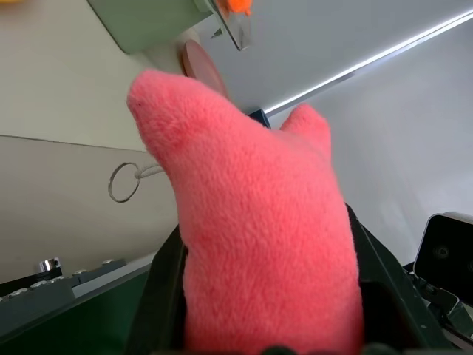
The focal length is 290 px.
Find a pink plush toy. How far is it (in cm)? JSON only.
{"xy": [271, 271], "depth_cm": 5.6}
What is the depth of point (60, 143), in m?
0.264
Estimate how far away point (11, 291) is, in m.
0.141
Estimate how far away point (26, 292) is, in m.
0.129
